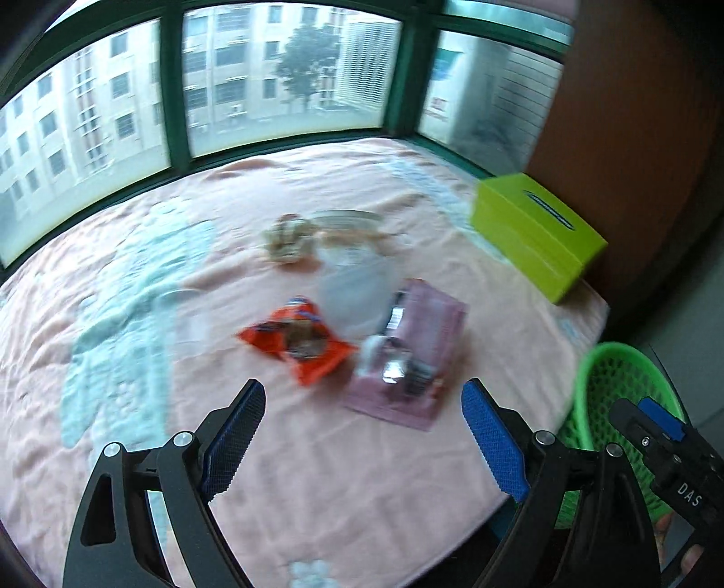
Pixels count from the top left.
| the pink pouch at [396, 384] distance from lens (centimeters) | 22 |
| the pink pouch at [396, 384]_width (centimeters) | 7 |
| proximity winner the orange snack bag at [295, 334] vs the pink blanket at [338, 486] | pink blanket |
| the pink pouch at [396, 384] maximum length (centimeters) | 13 |
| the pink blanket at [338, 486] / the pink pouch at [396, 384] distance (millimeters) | 97 |
